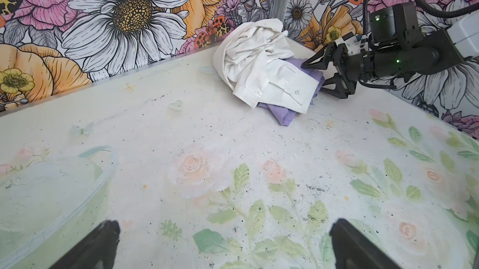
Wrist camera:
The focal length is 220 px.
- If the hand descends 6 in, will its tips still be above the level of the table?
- Yes.
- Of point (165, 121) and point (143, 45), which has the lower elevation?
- Point (165, 121).
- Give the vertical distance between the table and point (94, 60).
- Approximately 1.5 in.
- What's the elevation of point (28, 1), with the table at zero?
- Approximately 7.1 in.
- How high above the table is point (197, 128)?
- Approximately 0.0 in.
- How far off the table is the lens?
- Approximately 13.8 in.
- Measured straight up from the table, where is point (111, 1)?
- Approximately 6.3 in.
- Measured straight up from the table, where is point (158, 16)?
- Approximately 4.3 in.
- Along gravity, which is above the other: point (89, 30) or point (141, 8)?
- Point (141, 8).
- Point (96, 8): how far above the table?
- Approximately 5.9 in.
